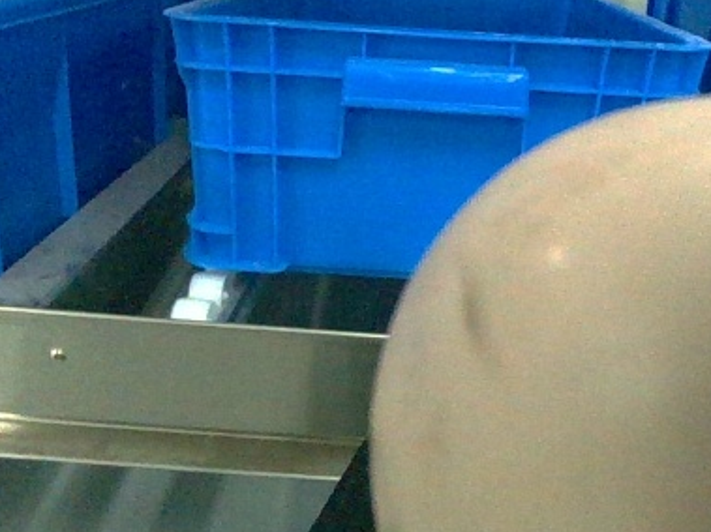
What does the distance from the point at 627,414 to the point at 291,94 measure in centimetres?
39.8

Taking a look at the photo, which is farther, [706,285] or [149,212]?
[149,212]

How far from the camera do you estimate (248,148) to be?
1.491ft

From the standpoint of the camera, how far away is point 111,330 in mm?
402

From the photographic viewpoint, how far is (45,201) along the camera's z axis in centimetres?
50.2

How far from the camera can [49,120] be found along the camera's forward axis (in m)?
0.491

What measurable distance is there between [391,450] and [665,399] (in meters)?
0.031

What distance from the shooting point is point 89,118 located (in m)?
0.529

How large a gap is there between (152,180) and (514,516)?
0.552 meters

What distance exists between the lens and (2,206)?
1.493 ft

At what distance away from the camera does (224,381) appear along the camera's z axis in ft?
1.352

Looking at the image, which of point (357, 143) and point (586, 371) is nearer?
point (586, 371)

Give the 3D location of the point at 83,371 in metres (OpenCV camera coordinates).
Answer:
(-0.142, 0.056, 0.415)

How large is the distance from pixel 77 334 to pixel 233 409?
8.9 cm

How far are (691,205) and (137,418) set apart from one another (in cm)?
40.0

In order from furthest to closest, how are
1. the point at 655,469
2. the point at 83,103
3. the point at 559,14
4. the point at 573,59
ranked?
the point at 559,14, the point at 83,103, the point at 573,59, the point at 655,469

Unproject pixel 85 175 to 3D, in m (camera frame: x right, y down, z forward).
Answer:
(-0.186, -0.064, 0.537)

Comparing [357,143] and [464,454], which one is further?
[357,143]

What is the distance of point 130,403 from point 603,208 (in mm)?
390

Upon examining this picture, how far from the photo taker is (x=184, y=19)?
422mm

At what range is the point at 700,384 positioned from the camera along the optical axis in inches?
2.32

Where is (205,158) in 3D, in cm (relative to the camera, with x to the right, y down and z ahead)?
(-9.0, -6.6, 46.5)

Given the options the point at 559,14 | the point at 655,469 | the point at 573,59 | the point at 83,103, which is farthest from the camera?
the point at 559,14
